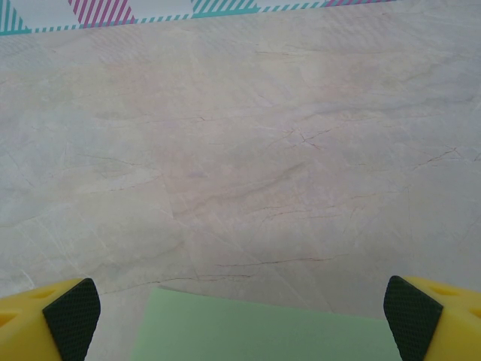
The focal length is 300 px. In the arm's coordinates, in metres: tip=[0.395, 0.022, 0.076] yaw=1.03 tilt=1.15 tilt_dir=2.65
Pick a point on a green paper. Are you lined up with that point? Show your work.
Green paper: pixel (186, 326)
Spot straight below the gripper: (257, 338)
Error right in the image ≈ -0.036 m
Error up in the image ≈ 0.007 m
Image right, in the arm's axes = (cos(yaw), sin(yaw)) = (cos(1.03), sin(1.03)) = (0.515, 0.857)
Image up, in the arm's axes = (-sin(yaw), cos(yaw)) = (-0.857, 0.515)
Move = error right × image right + error up × image up = -0.036 × (0.515, 0.857) + 0.007 × (-0.857, 0.515) = (-0.025, -0.027) m
New position = tip + move = (0.395, 0.022) + (-0.025, -0.027) = (0.370, -0.005) m
Distance to move = √((-0.025)² + (-0.027)²) = 0.037 m
Lined up (within 0.02 m)? 0.037 ≥ 0.02, so no
